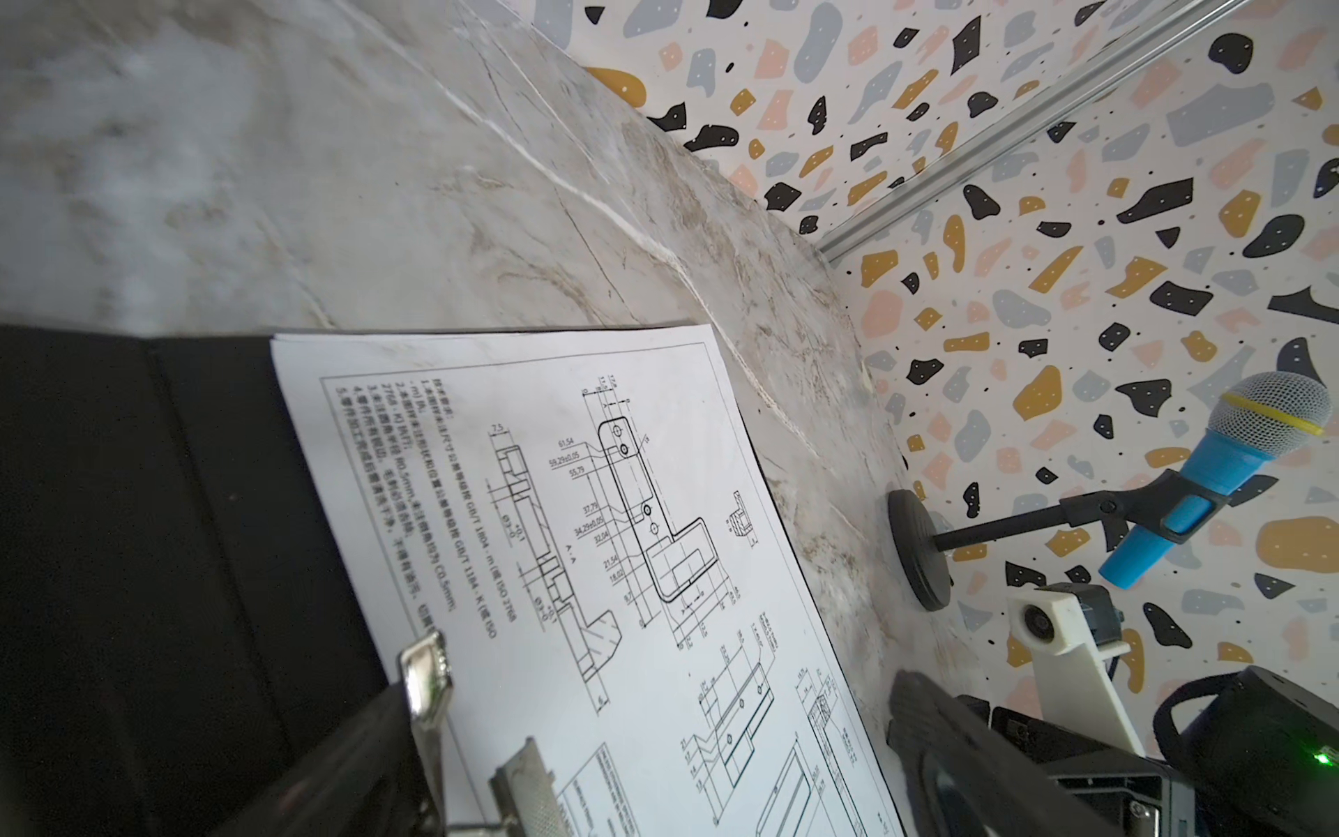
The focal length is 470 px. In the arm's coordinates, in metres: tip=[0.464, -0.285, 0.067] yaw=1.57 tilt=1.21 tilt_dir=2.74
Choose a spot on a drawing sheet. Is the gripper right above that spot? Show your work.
Drawing sheet: at (546, 498)
Going straight down, the gripper lands at: (517, 724)
Gap right in the picture: about -0.001 m
Gap up in the picture: about 0.061 m
Picture right, in the arm's axes = (cos(yaw), sin(yaw)) = (cos(1.57), sin(1.57)) = (0.001, 1.000)
Picture up, in the arm's axes = (-sin(yaw), cos(yaw)) = (-1.000, 0.001)
Move = gap right * picture right + gap up * picture up = -0.001 * (0.001, 1.000) + 0.061 * (-1.000, 0.001) = (-0.061, -0.001) m
Target = tip + move = (0.464, -0.285) + (-0.061, -0.001) = (0.403, -0.286) m
Distance to move = sqrt((-0.061)^2 + (-0.001)^2) = 0.061 m
Lined up (within 0.02 m)? 0.061 >= 0.02, so no
